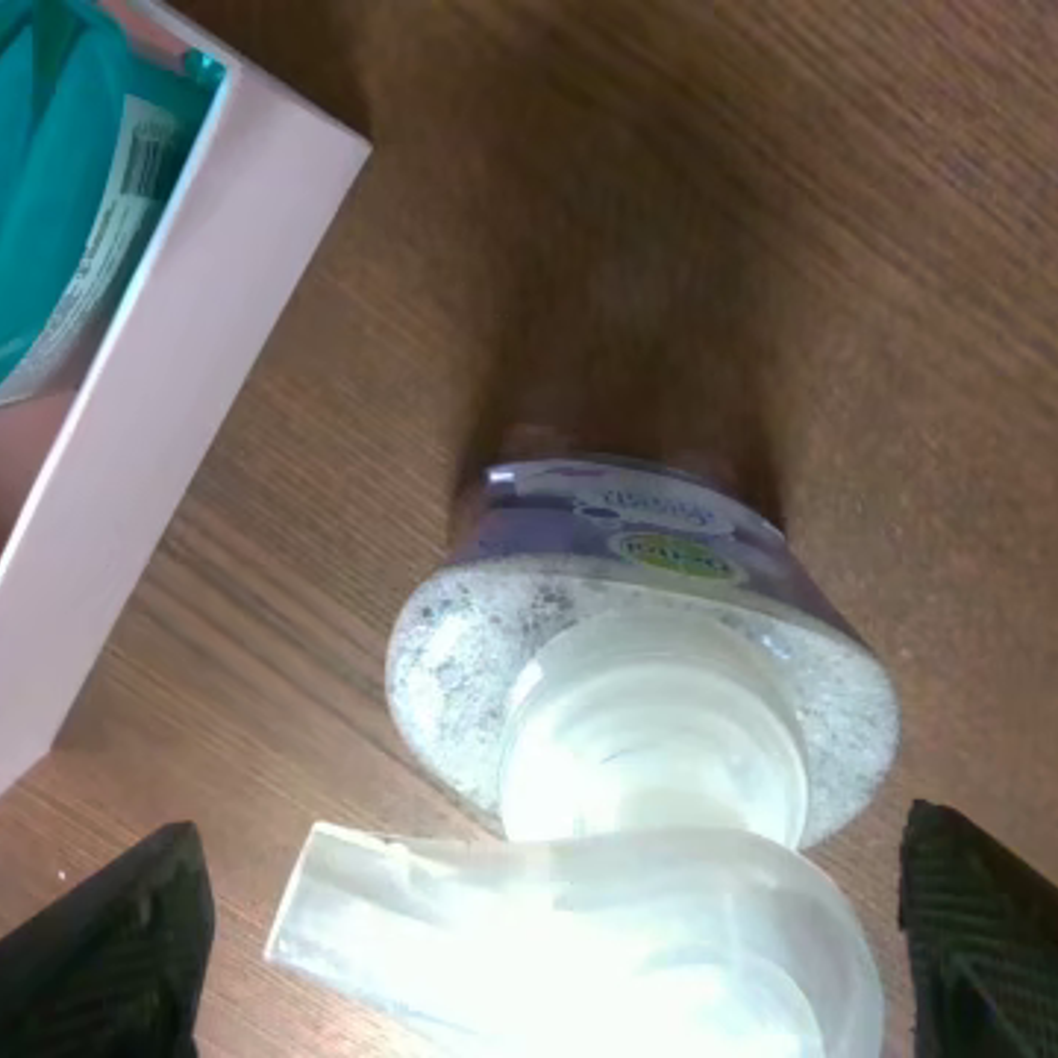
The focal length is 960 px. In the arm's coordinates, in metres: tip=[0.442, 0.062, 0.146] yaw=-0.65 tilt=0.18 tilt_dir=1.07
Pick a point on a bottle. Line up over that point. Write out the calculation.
Bottle: pixel (648, 706)
Where the gripper would land: (515, 876)
Error right in the image ~ 0.016 m
Error up in the image ~ 0.002 m
Image right, in the arm's axes = (cos(yaw), sin(yaw)) = (cos(-0.65), sin(-0.65)) = (0.796, -0.605)
Image up, in the arm's axes = (-sin(yaw), cos(yaw)) = (0.605, 0.796)
Move = error right * image right + error up * image up = 0.016 * (0.796, -0.605) + 0.002 * (0.605, 0.796) = (0.014, -0.008) m
Target = tip + move = (0.442, 0.062) + (0.014, -0.008) = (0.456, 0.054) m
Length of the move = sqrt(0.014**2 + (-0.008)**2) = 0.016 m
Already lined up (within 0.02 m)? 0.016 < 0.02, so yes
